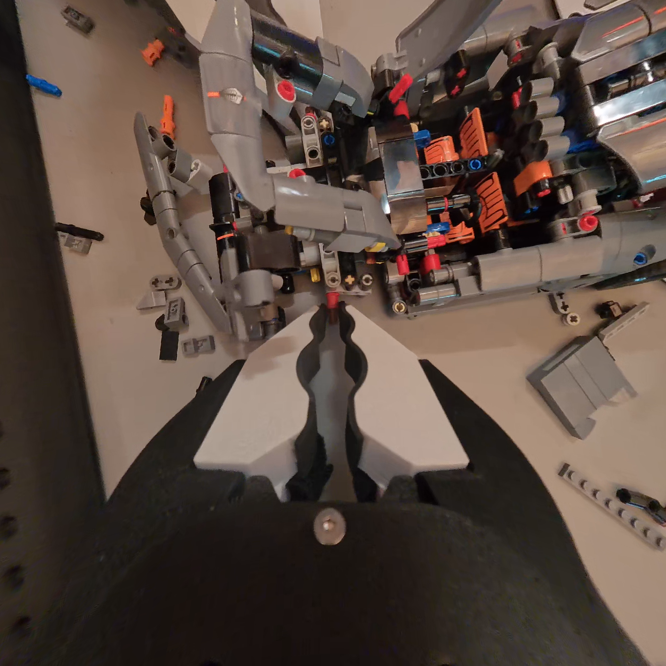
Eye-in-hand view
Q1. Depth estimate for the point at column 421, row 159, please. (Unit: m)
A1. about 0.140 metres

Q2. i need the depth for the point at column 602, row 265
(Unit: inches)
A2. about 4.5 inches

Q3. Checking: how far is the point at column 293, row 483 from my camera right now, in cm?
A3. about 14.8 centimetres

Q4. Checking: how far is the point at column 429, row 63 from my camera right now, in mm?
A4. about 117 millimetres

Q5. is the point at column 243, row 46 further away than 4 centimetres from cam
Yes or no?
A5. yes

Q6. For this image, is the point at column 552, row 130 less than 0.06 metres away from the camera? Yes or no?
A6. no

